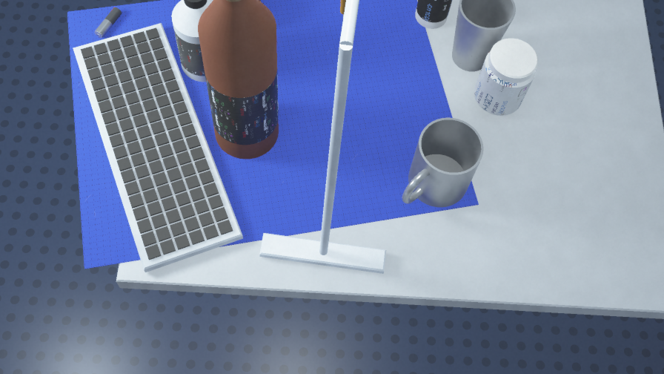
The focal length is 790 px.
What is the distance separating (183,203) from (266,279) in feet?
0.481

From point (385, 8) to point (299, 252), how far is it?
421mm

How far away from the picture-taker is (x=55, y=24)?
78.07 inches

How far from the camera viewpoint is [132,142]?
41.91 inches

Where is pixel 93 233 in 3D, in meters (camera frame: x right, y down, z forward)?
(-0.308, 0.060, 1.023)

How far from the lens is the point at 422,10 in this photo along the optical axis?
3.833ft

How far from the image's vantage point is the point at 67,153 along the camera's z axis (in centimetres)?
182.9

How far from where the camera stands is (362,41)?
117.7 cm

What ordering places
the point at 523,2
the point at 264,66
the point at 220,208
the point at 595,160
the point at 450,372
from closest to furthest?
the point at 264,66 < the point at 220,208 < the point at 595,160 < the point at 523,2 < the point at 450,372

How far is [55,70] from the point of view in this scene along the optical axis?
1.925 metres

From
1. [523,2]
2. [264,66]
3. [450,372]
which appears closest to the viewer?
[264,66]

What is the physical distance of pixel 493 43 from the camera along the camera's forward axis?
109.4cm

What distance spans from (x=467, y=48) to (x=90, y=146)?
0.537 m

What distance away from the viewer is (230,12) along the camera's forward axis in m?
0.840

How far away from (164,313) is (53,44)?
75.7cm

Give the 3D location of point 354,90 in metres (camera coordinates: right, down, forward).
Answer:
(0.032, -0.139, 1.139)

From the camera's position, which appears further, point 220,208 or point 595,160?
point 595,160

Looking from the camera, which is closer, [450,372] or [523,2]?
[523,2]

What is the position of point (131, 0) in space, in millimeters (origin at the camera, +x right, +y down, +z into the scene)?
(-512, -476, 2028)

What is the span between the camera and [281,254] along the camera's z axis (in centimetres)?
101.2

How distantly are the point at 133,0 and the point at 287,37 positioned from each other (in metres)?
0.995

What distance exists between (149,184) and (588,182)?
0.595 m

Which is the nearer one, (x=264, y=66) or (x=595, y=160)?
(x=264, y=66)
